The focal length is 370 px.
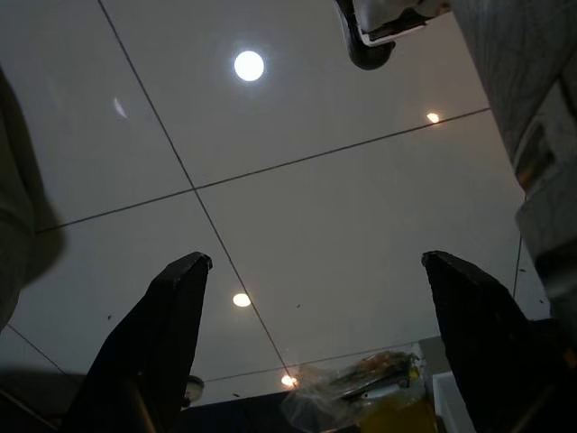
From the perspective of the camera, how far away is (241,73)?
20.56 inches

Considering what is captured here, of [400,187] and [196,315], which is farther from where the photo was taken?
[400,187]

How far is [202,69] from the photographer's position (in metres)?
0.517

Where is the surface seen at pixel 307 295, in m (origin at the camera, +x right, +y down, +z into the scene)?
(0.031, 0.164, 0.788)

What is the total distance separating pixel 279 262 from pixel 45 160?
1.408ft

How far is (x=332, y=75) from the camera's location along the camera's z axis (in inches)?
20.58

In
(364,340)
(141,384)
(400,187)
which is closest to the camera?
(141,384)

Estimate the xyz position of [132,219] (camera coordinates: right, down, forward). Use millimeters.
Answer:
(-284, 3, 650)

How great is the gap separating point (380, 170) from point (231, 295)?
15.86 inches

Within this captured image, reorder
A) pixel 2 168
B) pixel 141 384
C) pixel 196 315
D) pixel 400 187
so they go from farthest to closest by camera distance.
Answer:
pixel 400 187
pixel 2 168
pixel 196 315
pixel 141 384

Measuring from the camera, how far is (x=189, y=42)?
1.634ft

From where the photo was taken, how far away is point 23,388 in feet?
3.103

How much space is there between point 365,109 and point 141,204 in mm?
403

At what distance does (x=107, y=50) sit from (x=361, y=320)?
700 millimetres

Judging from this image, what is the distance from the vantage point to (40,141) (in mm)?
557

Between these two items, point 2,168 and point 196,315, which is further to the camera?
point 2,168

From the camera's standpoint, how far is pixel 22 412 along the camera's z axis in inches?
38.74

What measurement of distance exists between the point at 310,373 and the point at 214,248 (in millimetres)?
448

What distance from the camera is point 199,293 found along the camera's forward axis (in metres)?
0.101

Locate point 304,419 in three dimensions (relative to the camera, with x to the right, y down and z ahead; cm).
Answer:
(2.8, 50.5, 92.7)

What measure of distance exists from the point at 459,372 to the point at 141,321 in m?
0.077

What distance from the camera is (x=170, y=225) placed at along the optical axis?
0.662 m
